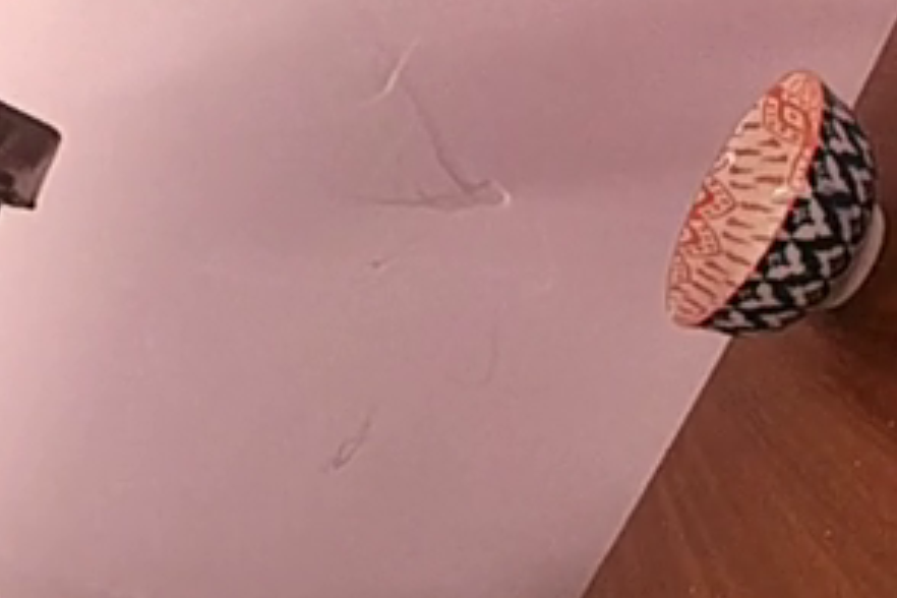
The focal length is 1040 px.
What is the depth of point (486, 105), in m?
0.540
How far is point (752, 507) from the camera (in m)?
0.402
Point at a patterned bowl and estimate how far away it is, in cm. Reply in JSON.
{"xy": [779, 242], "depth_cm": 35.5}
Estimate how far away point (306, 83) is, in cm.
53.6
